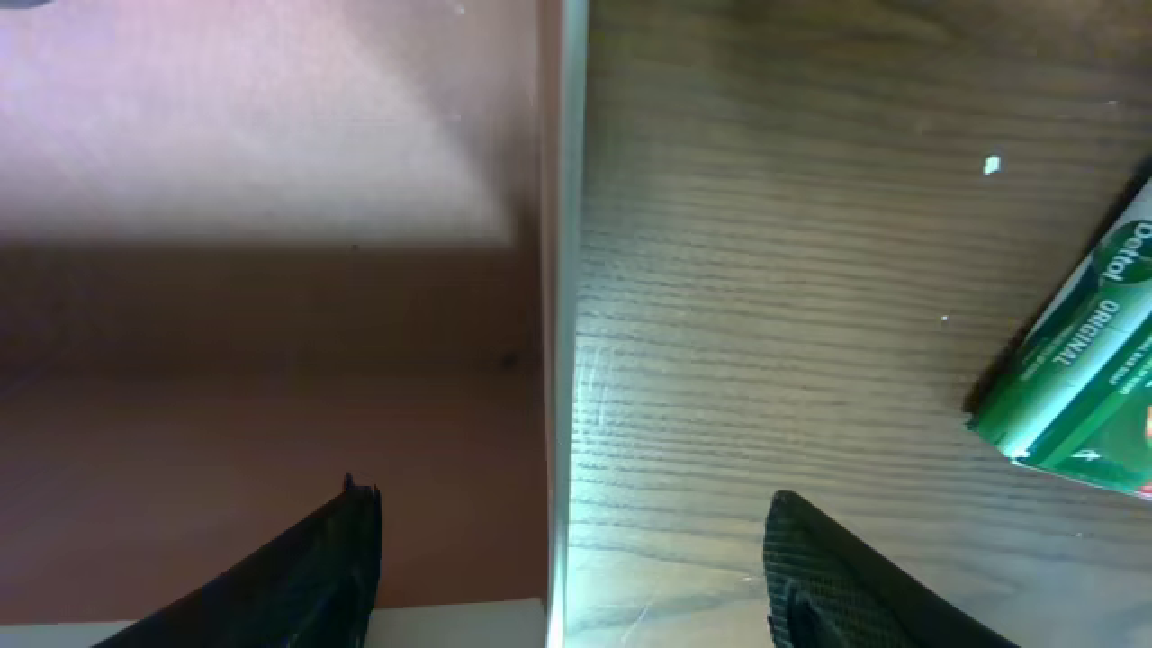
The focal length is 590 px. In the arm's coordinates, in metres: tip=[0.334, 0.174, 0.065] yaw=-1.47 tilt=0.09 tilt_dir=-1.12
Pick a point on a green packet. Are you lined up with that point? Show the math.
Green packet: at (1062, 414)
Going straight down, the gripper lands at: (548, 340)
Error right in the image: about 0.138 m
Error up in the image: about -0.015 m
Image right, in the arm's axes = (cos(yaw), sin(yaw)) = (cos(-1.47), sin(-1.47)) = (0.101, -0.995)
Image up, in the arm's axes = (-sin(yaw), cos(yaw)) = (0.995, 0.101)
Move = error right * image right + error up * image up = 0.138 * (0.101, -0.995) + (-0.015) * (0.995, 0.101) = (-0.001, -0.139) m
Target = tip + move = (0.334, 0.174) + (-0.001, -0.139) = (0.333, 0.035) m
Distance to move = sqrt((-0.001)^2 + (-0.139)^2) = 0.139 m
Lined up (within 0.02 m)? 0.139 >= 0.02, so no
